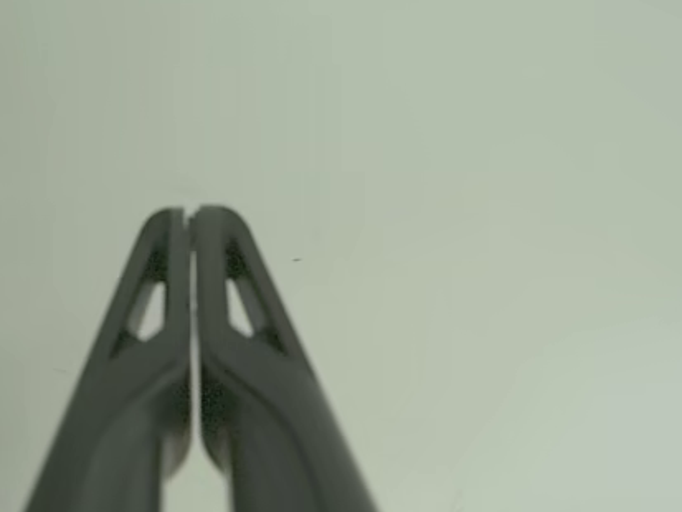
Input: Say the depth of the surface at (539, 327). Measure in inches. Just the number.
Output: 36
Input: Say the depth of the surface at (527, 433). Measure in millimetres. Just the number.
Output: 1018
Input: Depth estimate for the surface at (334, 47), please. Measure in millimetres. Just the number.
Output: 656
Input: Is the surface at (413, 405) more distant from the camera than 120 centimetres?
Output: no
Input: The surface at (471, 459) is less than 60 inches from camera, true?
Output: yes
